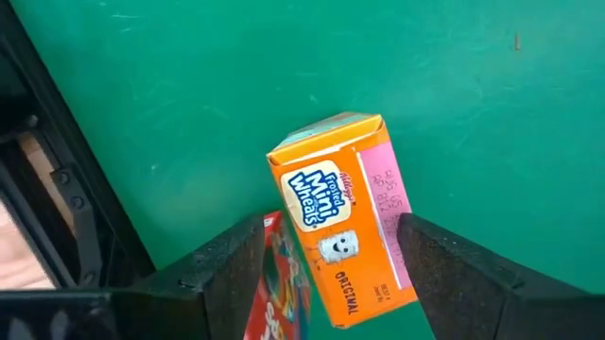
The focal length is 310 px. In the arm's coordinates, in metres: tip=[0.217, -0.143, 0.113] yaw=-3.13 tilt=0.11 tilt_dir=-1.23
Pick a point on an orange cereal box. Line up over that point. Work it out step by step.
Orange cereal box: at (333, 193)
Spot straight below the gripper: (333, 226)
Offset right in the image ≈ -0.001 m
Offset up in the image ≈ 0.014 m
Image right, in the arm's axes = (cos(yaw), sin(yaw)) = (cos(-3.13), sin(-3.13)) = (-1.000, -0.012)
Image up, in the arm's axes = (-sin(yaw), cos(yaw)) = (0.012, -1.000)
Move = offset right × image right + offset up × image up = -0.001 × (-1.000, -0.012) + 0.014 × (0.012, -1.000) = (0.001, -0.014) m
Goal = tip + move = (0.217, -0.143) + (0.001, -0.014) = (0.218, -0.157) m
Distance to move = √(0.001² + (-0.014)²) = 0.014 m
Lined up before moving (within 0.02 m)? 0.014 < 0.02, so yes
